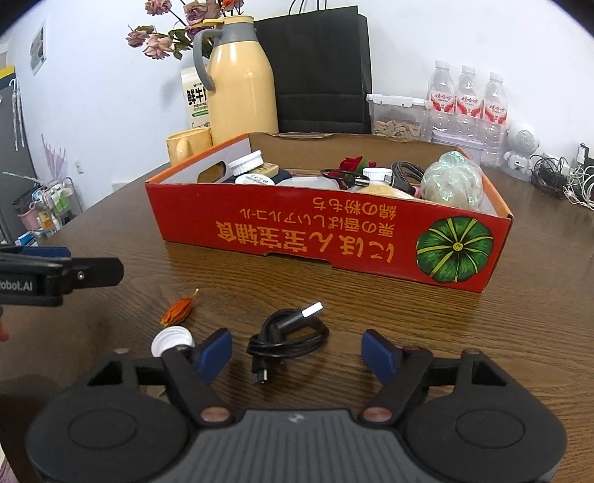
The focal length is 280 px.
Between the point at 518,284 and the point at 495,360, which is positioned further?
the point at 518,284

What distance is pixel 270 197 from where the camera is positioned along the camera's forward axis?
0.662 feet

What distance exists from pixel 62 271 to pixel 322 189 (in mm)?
168

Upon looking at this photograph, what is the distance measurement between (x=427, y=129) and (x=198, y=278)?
0.507 m

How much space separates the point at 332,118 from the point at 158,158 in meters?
0.743

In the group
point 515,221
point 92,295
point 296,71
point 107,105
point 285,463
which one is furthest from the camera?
point 107,105

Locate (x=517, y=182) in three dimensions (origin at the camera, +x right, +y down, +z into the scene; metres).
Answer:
(0.461, -0.180, 0.422)

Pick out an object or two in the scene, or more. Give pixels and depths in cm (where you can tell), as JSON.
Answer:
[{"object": "orange dried petal", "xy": [180, 310], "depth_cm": 18.6}, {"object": "coiled black USB cable", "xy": [287, 340]}, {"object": "white bottle cap", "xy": [171, 340]}, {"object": "red cardboard box", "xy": [334, 237], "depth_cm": 20.6}]

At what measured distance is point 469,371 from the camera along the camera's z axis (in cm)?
7.0

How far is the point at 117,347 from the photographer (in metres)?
0.170

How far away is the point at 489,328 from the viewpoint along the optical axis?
16.3 centimetres

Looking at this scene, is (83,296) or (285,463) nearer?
(285,463)

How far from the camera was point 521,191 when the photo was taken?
0.379 metres

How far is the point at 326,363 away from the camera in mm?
158

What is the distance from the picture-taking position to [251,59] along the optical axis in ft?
1.304

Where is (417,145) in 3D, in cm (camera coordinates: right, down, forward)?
(16.5, -17.0, 33.0)

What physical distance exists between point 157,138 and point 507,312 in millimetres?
1108

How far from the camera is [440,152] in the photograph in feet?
1.060
